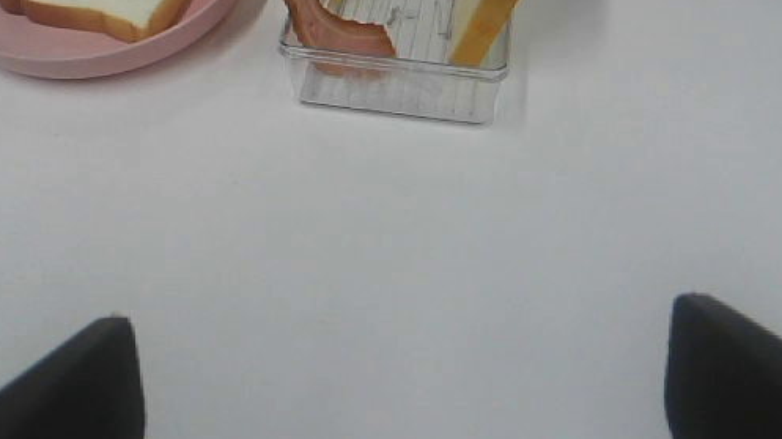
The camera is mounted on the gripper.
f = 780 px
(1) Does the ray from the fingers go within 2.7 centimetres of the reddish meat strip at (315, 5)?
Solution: no
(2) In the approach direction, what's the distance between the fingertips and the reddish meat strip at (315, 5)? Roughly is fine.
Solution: 37 centimetres
